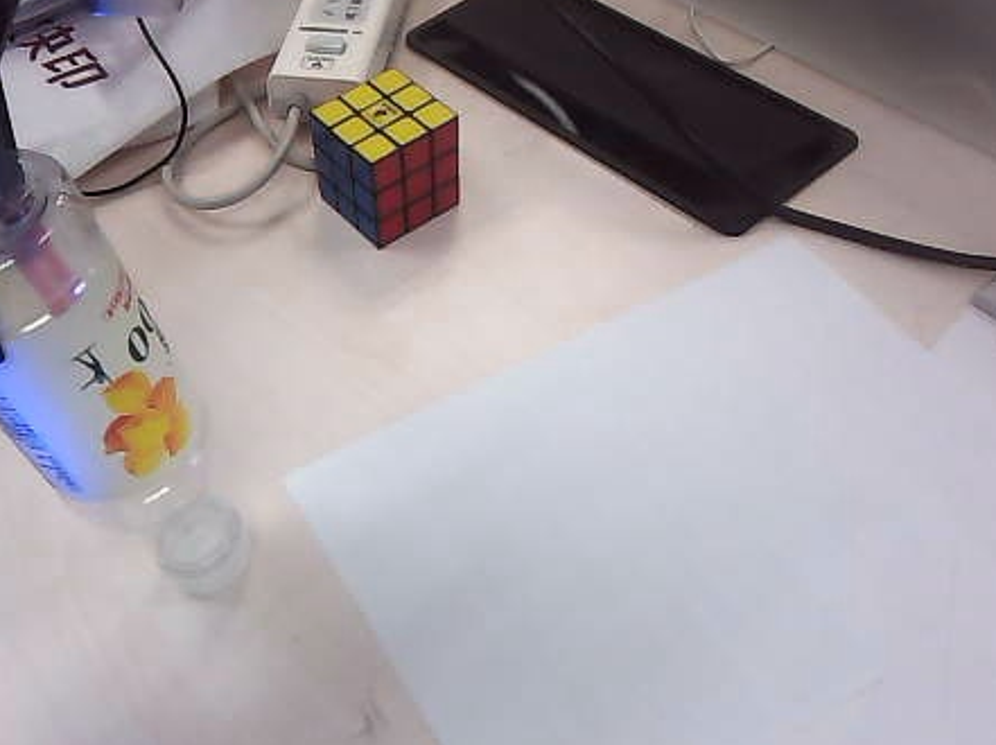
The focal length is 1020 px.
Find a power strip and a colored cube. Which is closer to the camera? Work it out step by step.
Power strip: pixel (342, 12), depth: about 62.4 cm
Colored cube: pixel (389, 156), depth: about 52.4 cm
Depths: 52.4 < 62.4
Answer: colored cube
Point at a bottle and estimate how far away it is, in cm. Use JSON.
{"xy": [82, 373], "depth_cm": 33.7}
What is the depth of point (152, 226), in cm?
59.4
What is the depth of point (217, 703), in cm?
42.5
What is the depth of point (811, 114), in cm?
59.1
